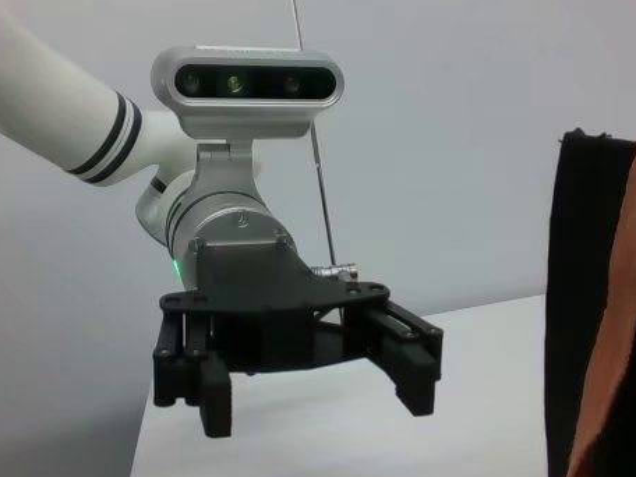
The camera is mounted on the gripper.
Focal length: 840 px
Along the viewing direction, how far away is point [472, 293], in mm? about 874 millimetres
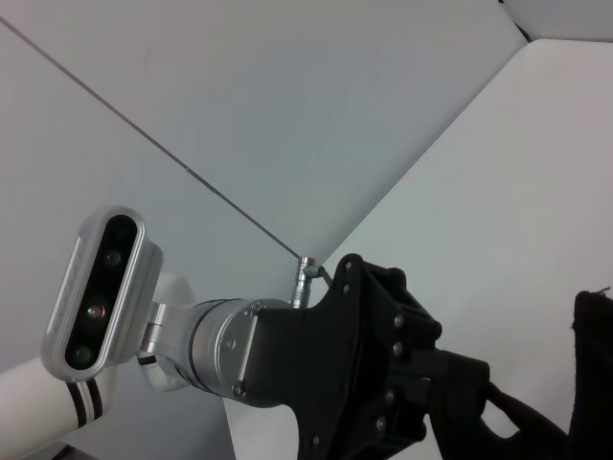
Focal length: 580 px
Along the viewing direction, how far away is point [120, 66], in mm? about 641 millimetres
